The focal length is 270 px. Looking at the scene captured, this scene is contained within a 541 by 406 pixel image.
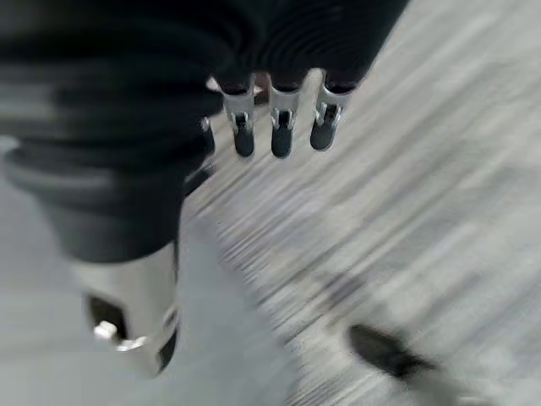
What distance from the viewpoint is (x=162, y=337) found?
0.07 metres

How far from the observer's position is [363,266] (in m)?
0.57

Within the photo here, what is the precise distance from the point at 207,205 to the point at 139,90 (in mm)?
702

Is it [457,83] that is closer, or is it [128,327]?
[128,327]

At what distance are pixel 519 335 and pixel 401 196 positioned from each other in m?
0.32

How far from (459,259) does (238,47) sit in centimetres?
62.0

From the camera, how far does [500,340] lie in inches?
18.66

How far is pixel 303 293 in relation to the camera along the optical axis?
59.1cm

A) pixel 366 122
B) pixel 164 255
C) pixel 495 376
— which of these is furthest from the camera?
pixel 366 122

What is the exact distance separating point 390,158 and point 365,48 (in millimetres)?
596

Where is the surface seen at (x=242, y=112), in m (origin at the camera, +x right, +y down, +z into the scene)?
(-0.008, -0.057, 0.149)

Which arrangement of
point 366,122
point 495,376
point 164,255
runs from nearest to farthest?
1. point 164,255
2. point 495,376
3. point 366,122

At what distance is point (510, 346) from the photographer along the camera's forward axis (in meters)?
0.47

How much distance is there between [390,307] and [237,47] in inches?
23.31

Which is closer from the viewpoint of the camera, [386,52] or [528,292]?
[528,292]

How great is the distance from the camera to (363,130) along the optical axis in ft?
2.10

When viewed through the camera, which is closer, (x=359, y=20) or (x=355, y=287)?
(x=359, y=20)

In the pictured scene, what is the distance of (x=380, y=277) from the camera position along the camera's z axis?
55.6 centimetres

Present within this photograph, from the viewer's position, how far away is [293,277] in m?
0.61

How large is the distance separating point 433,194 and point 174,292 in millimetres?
629

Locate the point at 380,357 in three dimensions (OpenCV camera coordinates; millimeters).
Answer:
(235, 271, 509)

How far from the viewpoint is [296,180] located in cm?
66.6

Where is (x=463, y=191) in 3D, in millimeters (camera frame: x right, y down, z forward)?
(422, -47, 547)
